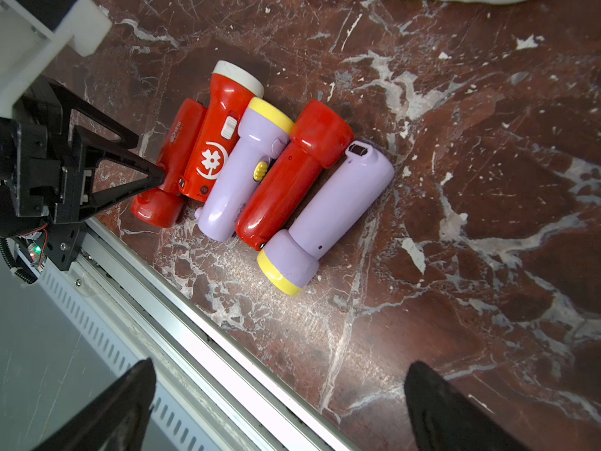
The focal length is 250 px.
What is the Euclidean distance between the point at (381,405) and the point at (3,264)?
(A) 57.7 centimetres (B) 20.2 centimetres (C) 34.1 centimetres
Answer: A
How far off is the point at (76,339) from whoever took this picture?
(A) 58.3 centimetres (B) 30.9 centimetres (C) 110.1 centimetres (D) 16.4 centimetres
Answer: B
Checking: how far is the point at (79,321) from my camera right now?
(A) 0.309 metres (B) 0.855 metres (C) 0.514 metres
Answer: A
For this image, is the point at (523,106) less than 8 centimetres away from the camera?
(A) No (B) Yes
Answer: A
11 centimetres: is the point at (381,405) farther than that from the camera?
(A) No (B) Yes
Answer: B
